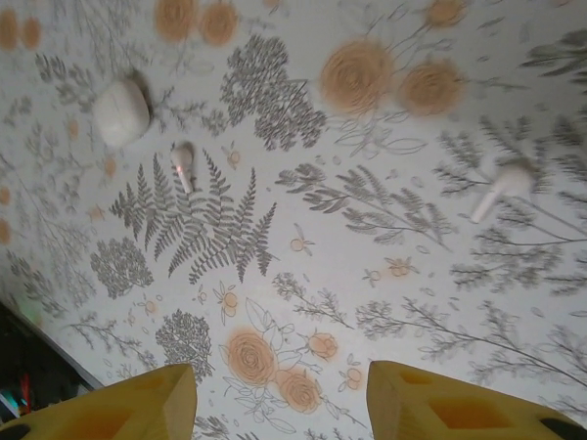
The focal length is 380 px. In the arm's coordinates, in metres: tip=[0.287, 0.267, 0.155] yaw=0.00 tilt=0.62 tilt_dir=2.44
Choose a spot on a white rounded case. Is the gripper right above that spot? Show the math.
White rounded case: pixel (121, 110)
Spot straight below the gripper: (397, 282)
Offset right in the picture: about -0.192 m
Offset up in the picture: about 0.118 m
Picture right, in the arm's axes = (cos(yaw), sin(yaw)) = (cos(0.00), sin(0.00)) = (1.000, 0.000)
Picture up, in the arm's axes = (-sin(yaw), cos(yaw)) = (0.000, 1.000)
Move = offset right * picture right + offset up * picture up = -0.192 * (1.000, 0.000) + 0.118 * (0.000, 1.000) = (-0.192, 0.118) m
New position = tip + move = (0.287, 0.267) + (-0.192, 0.118) = (0.095, 0.385) m
Length of the move = sqrt((-0.192)^2 + 0.118^2) = 0.225 m
Lined up (within 0.02 m)? 0.225 >= 0.02, so no
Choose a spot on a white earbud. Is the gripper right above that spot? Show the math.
White earbud: pixel (183, 166)
Spot straight below the gripper: (397, 282)
Offset right in the picture: about -0.144 m
Offset up in the picture: about 0.075 m
Picture right, in the arm's axes = (cos(yaw), sin(yaw)) = (cos(0.00), sin(0.00)) = (1.000, 0.000)
Picture up, in the arm's axes = (-sin(yaw), cos(yaw)) = (0.000, 1.000)
Move = offset right * picture right + offset up * picture up = -0.144 * (1.000, 0.000) + 0.075 * (0.000, 1.000) = (-0.144, 0.075) m
New position = tip + move = (0.287, 0.267) + (-0.144, 0.075) = (0.143, 0.342) m
Length of the move = sqrt((-0.144)^2 + 0.075^2) = 0.162 m
Lined up (within 0.02 m)? 0.162 >= 0.02, so no
